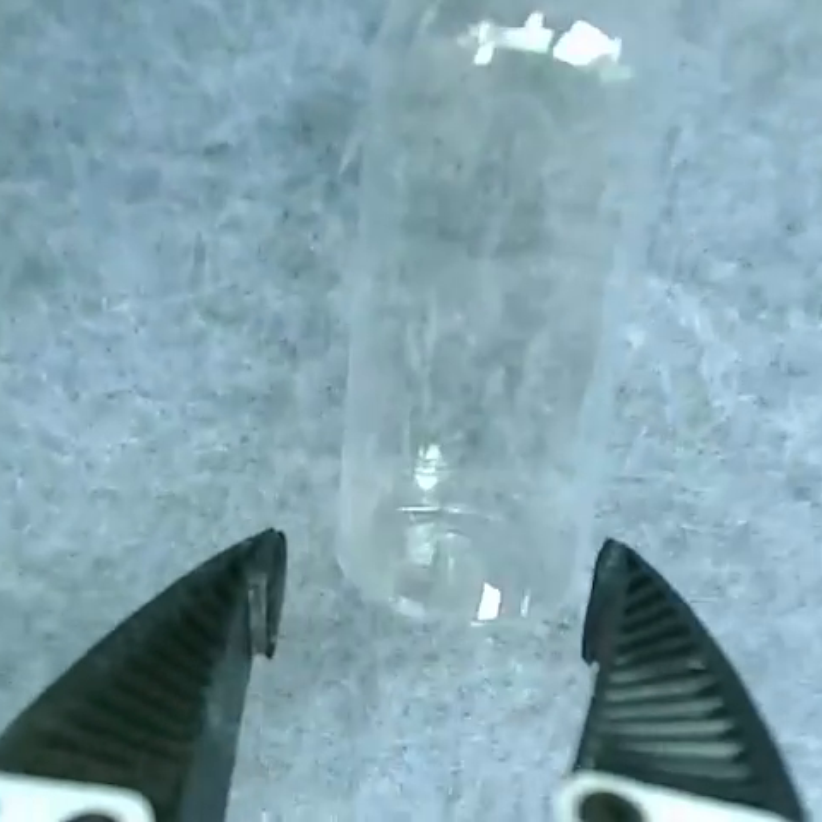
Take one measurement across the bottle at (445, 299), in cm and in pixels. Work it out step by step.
Actual size ~ 5.0 cm
Edges: (348, 290), (616, 317)
Size in the image = sqrt((616 - 348)**2 + (317 - 290)**2) = 269 px
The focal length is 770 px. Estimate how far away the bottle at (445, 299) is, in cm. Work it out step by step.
Distance from the camera = focal length * actual size / size in the image = 770 * 5.0 / 269 = 14.3 cm
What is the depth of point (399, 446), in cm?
15.3
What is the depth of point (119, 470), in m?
0.15
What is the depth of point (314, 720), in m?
0.18
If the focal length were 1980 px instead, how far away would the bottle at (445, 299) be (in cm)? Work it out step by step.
Distance from the camera = focal length * actual size / size in the image = 1980 * 5.0 / 269 = 36.8 cm
